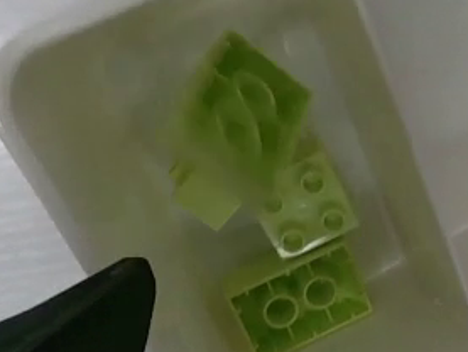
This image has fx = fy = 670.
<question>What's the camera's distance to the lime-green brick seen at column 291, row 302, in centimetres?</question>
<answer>24.3 cm.</answer>
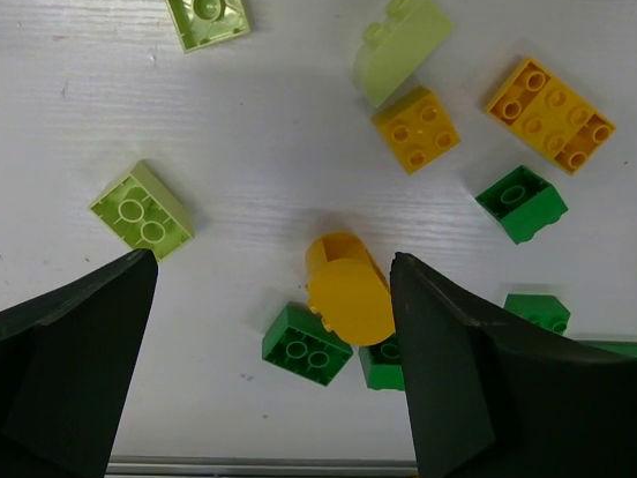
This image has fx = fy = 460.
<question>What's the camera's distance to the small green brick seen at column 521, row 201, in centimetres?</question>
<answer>23.7 cm.</answer>
